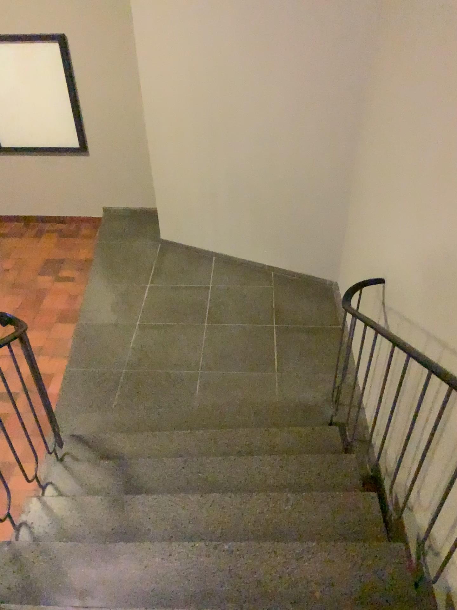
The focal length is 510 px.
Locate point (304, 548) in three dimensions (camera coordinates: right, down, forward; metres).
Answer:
(0.30, 0.98, 1.99)

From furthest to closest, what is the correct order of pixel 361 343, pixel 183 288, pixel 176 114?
1. pixel 183 288
2. pixel 176 114
3. pixel 361 343

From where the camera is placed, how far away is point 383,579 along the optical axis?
6.09ft

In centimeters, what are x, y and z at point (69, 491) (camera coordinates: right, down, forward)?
(-77, 93, 244)

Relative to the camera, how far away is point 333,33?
3445 mm

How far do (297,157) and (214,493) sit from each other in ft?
8.94

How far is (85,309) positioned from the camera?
14.7 ft

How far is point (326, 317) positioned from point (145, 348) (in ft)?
5.09

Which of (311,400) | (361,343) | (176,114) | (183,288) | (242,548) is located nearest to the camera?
(242,548)

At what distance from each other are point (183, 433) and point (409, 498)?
1356 millimetres

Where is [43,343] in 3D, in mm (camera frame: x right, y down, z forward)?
(-1570, 379, 4297)

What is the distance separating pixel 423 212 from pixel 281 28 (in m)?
2.06

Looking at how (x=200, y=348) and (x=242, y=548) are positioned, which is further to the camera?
(x=200, y=348)

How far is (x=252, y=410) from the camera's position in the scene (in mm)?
3436

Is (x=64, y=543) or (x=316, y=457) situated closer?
(x=64, y=543)

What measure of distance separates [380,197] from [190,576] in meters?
2.26

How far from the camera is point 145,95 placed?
4.32 metres

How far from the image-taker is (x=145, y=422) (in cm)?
330

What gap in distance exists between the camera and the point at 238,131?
4.18 m

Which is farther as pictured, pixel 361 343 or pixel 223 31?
pixel 223 31

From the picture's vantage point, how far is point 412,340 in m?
2.41

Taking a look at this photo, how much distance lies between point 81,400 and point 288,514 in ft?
6.39

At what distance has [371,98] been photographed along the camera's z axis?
3.26 meters
